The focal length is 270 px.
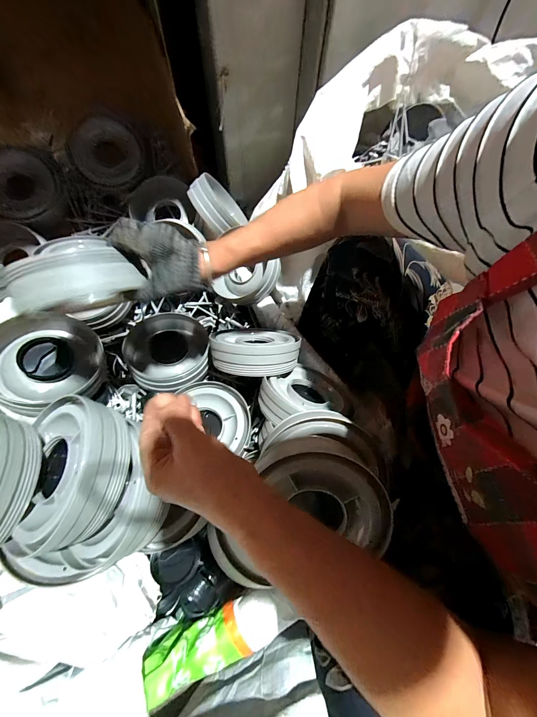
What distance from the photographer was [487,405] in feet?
0.705

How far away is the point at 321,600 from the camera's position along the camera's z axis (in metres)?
0.177

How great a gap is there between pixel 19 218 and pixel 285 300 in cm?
60.7

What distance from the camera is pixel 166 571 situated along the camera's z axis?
39.8 cm

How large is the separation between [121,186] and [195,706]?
103.9 centimetres

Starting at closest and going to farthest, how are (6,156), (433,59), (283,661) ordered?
(283,661), (433,59), (6,156)

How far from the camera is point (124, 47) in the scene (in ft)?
2.202

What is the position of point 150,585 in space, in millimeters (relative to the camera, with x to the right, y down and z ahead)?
(-172, 331, 393)

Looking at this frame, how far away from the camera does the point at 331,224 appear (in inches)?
13.39

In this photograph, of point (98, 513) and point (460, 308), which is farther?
point (98, 513)

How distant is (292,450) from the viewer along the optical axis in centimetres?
28.5

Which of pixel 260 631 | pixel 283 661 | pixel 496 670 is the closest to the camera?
pixel 496 670

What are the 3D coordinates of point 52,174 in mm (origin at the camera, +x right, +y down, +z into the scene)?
(-491, -417, 611)

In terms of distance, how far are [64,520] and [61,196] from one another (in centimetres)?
70.3

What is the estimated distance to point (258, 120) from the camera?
32.58 inches

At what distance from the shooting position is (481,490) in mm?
219

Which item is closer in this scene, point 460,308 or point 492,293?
point 492,293

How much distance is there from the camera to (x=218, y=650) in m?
0.356

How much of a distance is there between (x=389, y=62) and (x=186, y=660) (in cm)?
96.4

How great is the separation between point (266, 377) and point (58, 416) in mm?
275

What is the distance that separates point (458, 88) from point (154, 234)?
0.707 m

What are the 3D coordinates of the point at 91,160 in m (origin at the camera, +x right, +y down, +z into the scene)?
(-0.414, -0.463, 0.630)

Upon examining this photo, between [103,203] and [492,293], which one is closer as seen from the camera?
[492,293]
